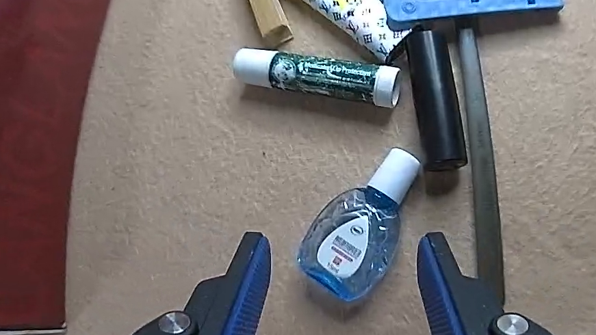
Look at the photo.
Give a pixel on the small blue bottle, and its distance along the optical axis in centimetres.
350,248, 13.7cm
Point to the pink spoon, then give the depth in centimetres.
pink spoon not found
